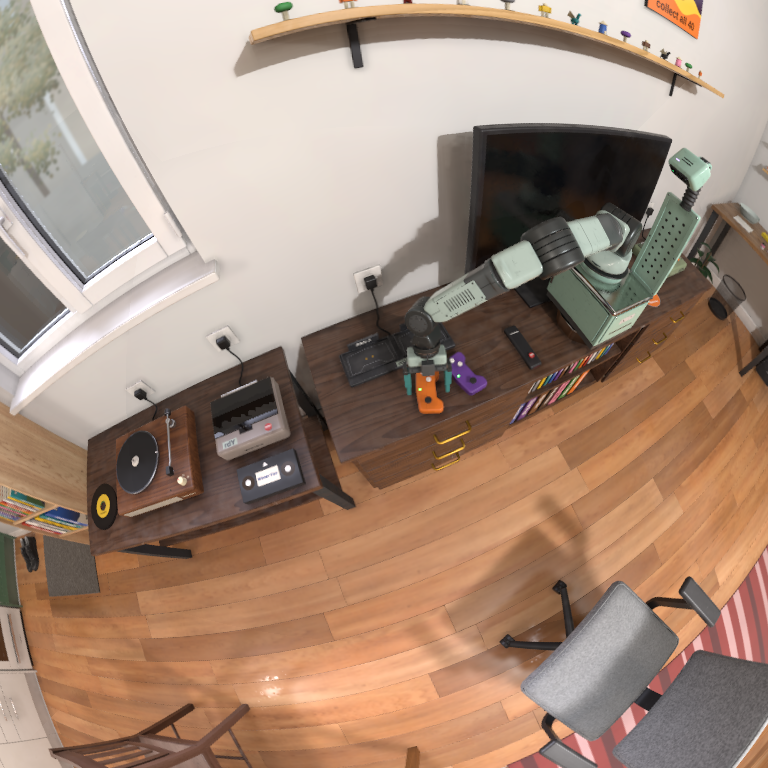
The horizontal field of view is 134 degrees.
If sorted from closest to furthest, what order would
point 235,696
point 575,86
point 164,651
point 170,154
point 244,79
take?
point 244,79, point 170,154, point 575,86, point 235,696, point 164,651

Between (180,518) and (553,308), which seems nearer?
(180,518)

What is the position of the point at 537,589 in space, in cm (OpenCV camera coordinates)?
(65.4, 87.6, 110.4)

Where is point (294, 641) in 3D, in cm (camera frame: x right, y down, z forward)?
(-39.5, 113.7, 110.3)

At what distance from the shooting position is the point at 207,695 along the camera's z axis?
36.97 inches

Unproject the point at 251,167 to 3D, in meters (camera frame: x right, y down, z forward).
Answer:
(-0.284, -0.464, 0.559)

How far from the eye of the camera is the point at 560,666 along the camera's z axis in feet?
2.017

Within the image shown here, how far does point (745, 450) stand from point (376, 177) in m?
2.525

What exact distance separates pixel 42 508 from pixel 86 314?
35.36 inches

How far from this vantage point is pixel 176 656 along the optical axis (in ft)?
3.419

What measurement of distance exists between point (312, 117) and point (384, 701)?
1.957m

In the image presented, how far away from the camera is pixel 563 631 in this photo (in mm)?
985

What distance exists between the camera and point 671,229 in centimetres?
54.9

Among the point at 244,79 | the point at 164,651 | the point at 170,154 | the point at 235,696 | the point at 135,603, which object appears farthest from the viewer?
the point at 135,603

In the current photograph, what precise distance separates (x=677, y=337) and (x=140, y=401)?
2951 mm

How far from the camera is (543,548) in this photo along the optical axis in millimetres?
1186

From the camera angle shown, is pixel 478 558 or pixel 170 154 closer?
pixel 170 154

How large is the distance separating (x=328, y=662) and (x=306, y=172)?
5.688 ft

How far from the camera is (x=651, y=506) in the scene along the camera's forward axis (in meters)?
1.162

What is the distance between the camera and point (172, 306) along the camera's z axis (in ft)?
2.486

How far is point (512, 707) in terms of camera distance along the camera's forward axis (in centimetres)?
84.1

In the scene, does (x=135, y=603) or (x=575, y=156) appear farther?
(x=135, y=603)

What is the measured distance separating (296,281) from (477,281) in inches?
20.64
